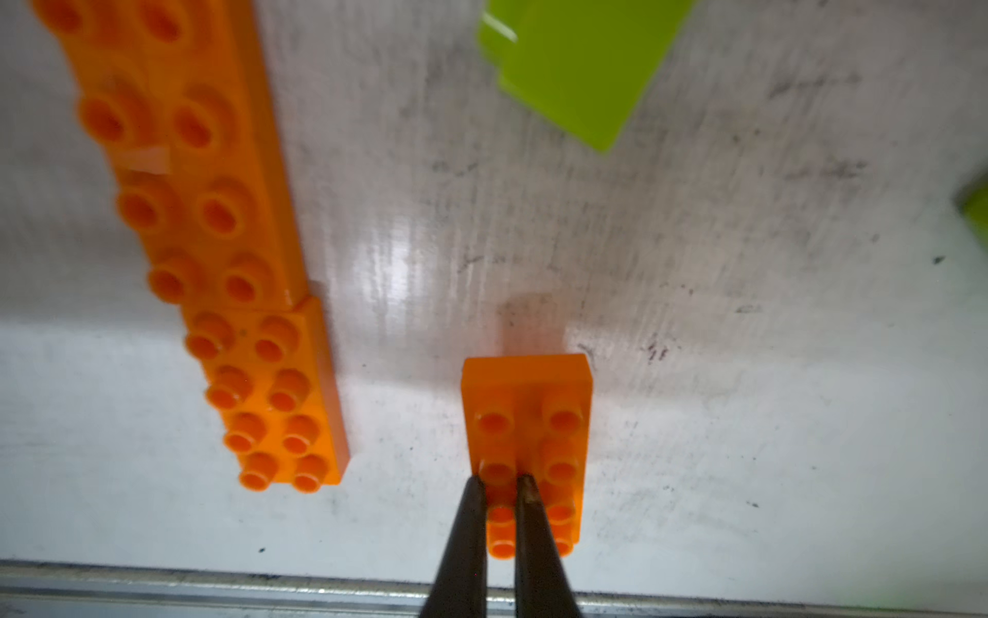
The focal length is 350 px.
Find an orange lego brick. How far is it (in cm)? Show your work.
Location: (526, 395)
Endpoints: (470, 459), (586, 454)
Size in the image = sqrt((586 - 470)^2 + (459 - 454)^2) = 116 px
Real size: about 3.1 cm
Distance = focal length * real size / size in the image = 350 * 3.1 / 116 = 9.4 cm
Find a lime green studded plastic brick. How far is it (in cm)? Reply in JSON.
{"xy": [578, 54], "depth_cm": 4.8}
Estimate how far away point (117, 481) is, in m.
0.125
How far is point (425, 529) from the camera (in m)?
0.146
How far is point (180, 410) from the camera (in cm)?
11.3
